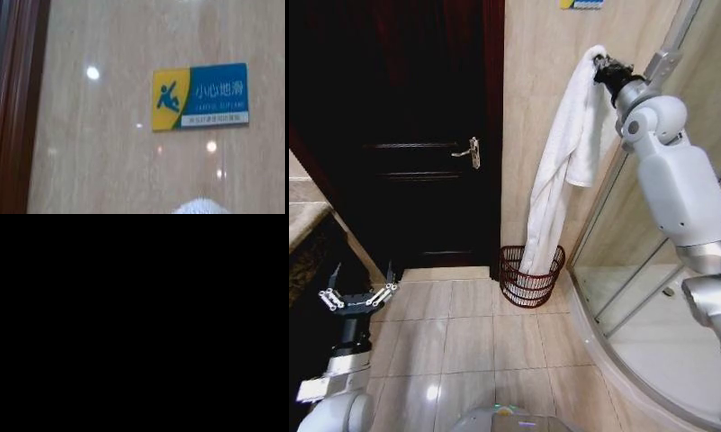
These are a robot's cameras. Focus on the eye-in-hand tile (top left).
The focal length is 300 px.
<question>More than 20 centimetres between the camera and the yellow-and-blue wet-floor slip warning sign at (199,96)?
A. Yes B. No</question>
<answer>A.</answer>
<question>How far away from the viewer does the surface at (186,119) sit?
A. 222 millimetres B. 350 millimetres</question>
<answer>B.</answer>
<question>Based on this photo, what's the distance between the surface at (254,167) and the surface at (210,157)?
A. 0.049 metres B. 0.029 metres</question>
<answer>A.</answer>
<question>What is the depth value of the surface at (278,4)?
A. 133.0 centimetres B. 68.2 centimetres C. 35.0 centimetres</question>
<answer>C.</answer>
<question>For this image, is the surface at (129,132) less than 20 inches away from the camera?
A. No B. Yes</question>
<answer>B.</answer>
